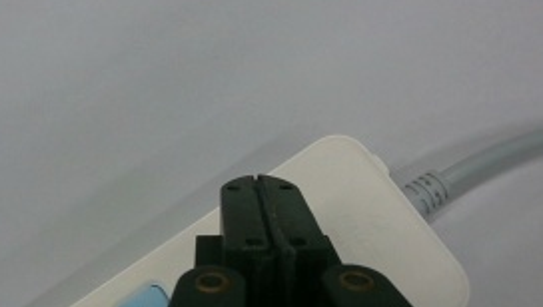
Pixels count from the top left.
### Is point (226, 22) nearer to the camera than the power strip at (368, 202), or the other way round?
power strip at (368, 202)

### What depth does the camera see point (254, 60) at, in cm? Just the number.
19.7

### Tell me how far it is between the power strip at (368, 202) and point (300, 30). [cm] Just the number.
9.2

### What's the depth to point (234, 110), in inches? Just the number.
7.5

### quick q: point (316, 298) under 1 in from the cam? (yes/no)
No

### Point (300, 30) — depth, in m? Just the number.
0.202

